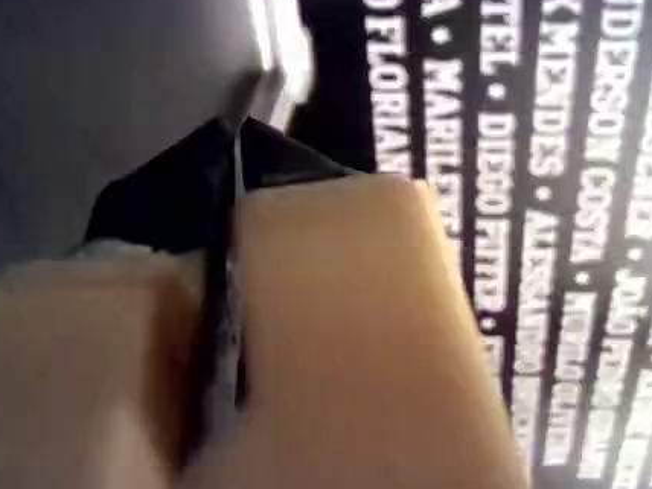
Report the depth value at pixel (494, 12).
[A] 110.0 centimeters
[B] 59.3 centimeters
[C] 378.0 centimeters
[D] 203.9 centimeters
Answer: B
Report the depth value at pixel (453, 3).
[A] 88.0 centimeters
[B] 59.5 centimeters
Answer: B
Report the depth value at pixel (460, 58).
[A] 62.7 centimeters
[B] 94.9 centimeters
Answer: A
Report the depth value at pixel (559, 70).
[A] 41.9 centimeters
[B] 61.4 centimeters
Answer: B
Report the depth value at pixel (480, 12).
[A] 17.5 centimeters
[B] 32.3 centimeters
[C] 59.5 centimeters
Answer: C
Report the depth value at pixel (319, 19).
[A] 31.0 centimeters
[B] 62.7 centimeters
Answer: B
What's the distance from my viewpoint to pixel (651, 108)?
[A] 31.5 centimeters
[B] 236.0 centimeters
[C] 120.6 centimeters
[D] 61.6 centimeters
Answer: D
